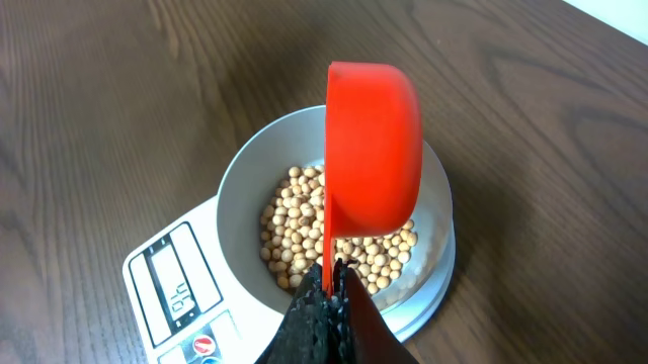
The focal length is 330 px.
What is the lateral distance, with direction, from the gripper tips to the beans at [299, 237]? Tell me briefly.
Maybe 1.3 cm to the left.

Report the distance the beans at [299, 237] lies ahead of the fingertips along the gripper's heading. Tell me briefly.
Close to 9.0 cm.

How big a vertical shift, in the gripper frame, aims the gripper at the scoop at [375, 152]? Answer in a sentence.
It's 3.9 cm up.

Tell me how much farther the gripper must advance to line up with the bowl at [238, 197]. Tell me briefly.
Around 9.5 cm to go.

